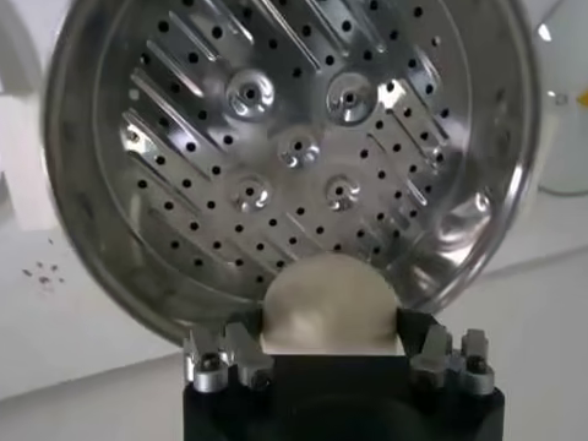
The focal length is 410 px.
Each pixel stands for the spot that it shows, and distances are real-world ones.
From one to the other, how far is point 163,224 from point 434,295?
21.4cm

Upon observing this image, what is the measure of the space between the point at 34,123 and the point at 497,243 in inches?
12.08

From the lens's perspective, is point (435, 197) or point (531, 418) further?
point (531, 418)

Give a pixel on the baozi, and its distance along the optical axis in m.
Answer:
(327, 304), 0.228 m

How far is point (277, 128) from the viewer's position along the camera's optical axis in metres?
0.30

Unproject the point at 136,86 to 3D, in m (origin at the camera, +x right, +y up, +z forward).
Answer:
(-0.103, 0.088, 0.273)

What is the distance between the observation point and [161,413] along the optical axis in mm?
479

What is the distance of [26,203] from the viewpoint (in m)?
0.25

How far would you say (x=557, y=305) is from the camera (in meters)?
0.52

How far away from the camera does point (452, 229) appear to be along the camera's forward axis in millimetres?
319

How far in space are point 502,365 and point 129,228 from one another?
42.8 cm

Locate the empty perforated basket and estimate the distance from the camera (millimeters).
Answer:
(406, 142), 317 millimeters

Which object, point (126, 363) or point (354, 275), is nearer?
point (354, 275)

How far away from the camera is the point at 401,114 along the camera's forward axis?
30.7cm

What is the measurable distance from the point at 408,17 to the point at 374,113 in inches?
2.67

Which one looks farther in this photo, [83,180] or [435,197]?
[435,197]

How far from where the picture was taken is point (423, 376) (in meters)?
0.15

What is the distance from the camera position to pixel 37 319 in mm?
488

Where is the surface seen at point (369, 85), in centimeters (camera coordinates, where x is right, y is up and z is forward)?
(5.5, 9.8, 29.4)
